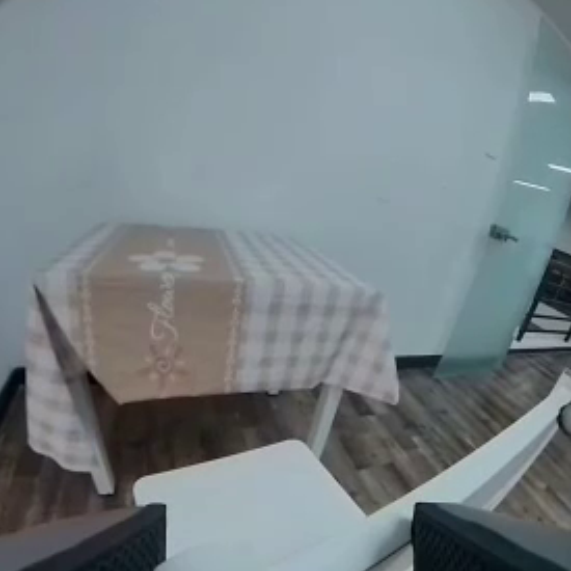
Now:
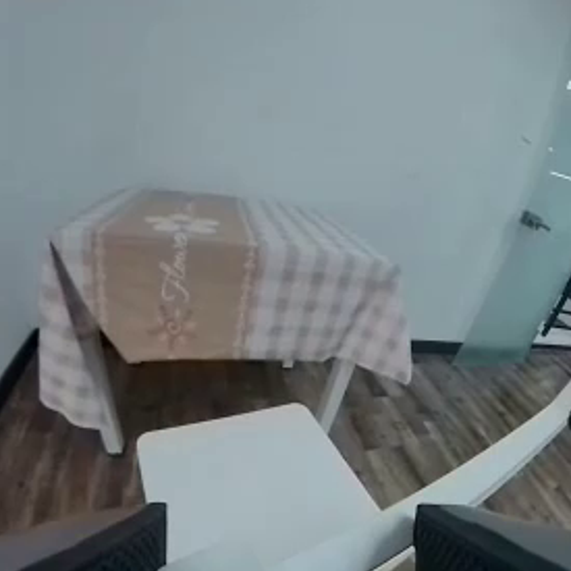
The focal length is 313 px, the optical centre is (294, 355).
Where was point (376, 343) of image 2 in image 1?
[363, 367]
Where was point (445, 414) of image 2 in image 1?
[431, 427]
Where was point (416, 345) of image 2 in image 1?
[399, 363]
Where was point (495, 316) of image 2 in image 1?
[471, 327]
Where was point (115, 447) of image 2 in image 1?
[106, 488]
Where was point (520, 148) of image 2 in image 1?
[484, 164]
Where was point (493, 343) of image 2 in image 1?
[471, 353]
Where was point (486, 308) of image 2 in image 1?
[462, 320]
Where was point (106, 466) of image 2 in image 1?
[100, 507]
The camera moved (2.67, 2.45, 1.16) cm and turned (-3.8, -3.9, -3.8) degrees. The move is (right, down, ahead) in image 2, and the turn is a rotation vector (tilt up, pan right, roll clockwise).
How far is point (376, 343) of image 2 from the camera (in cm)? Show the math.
Match in image 1: (363, 367)
Lens distortion: small
Without the rotation = (363, 367) rotated by (3.8, 3.9, 3.8) degrees = (385, 352)
Parallax in x = 385 - 376 = 9 px, too small to triangulate
Estimated depth ≈ 84.9 cm
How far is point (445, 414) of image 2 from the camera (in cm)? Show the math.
Match in image 1: (431, 427)
Lens distortion: too large to triangulate
Estimated depth ≈ 151.2 cm
